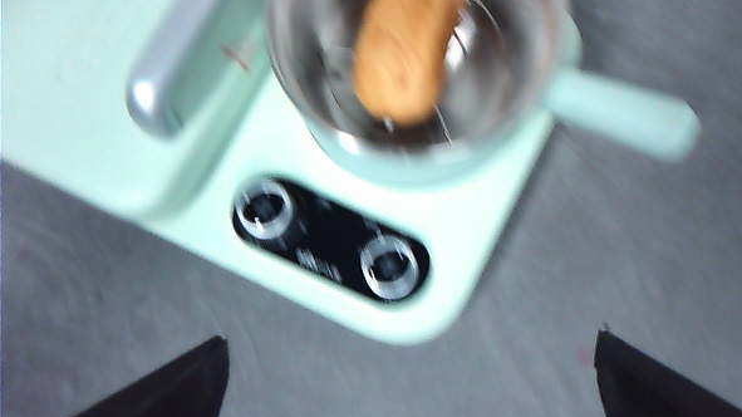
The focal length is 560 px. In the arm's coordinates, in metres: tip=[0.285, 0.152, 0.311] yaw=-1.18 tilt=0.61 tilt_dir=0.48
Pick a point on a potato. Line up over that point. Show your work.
Potato: at (402, 35)
Spot straight below the gripper: (433, 355)
Error right in the picture ≈ -0.014 m
Error up in the picture ≈ 0.157 m
Picture right, in the arm's axes = (cos(yaw), sin(yaw)) = (cos(-1.18), sin(-1.18)) = (0.381, -0.925)
Picture up, in the arm's axes = (-sin(yaw), cos(yaw)) = (0.925, 0.381)
Move = error right × picture right + error up × picture up = -0.014 × (0.381, -0.925) + 0.157 × (0.925, 0.381) = (0.140, 0.073) m
New position = tip + move = (0.285, 0.152) + (0.140, 0.073) = (0.425, 0.225) m
Length of the move = √(0.140² + 0.073²) = 0.158 m
Lined up to begin with (within 0.02 m)? 0.158 ≥ 0.02, so no
